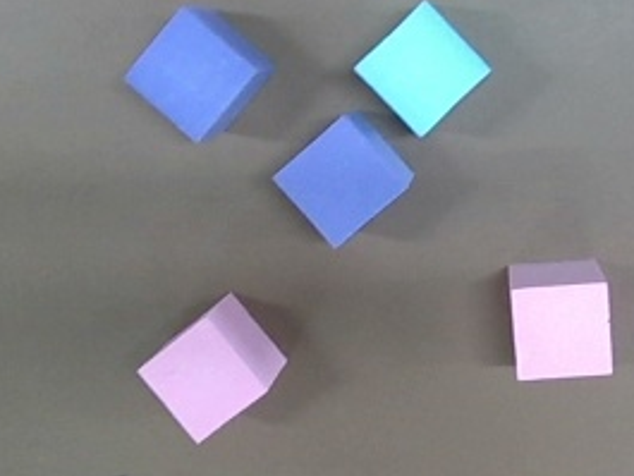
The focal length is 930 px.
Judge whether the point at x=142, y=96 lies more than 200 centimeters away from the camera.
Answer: No
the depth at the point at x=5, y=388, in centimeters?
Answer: It's roughly 71.3 centimeters from the lens.
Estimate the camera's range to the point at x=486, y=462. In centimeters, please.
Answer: It's 66.1 centimeters away.
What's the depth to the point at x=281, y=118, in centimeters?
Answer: Roughly 63.8 centimeters.
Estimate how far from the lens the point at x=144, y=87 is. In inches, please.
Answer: The camera is 23.2 inches from the point at x=144, y=87.
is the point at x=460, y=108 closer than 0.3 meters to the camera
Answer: No
